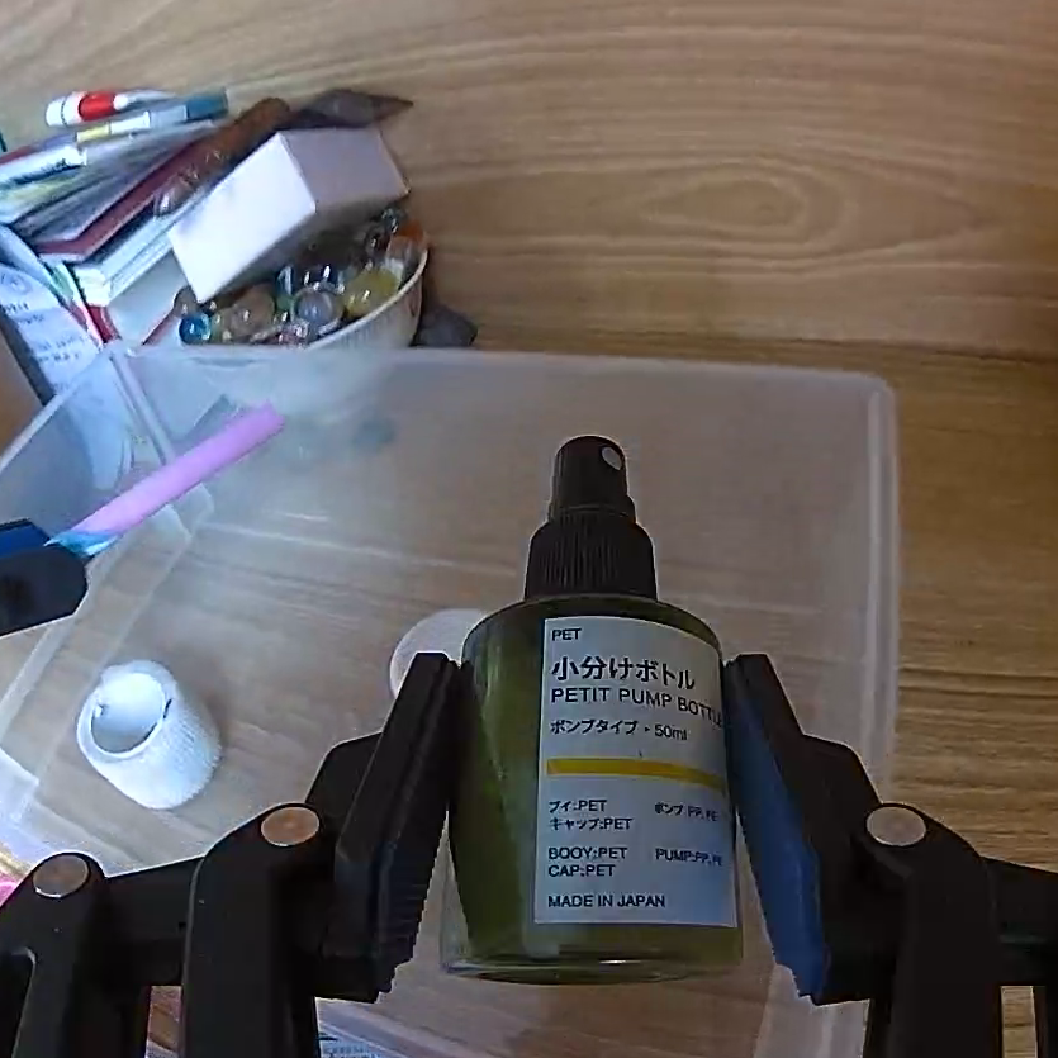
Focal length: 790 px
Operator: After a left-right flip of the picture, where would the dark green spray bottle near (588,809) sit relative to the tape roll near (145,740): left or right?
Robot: Left
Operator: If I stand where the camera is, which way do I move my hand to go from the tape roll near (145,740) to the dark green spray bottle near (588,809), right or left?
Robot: Right
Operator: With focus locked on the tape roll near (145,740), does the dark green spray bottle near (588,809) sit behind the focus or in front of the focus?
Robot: In front of the focus
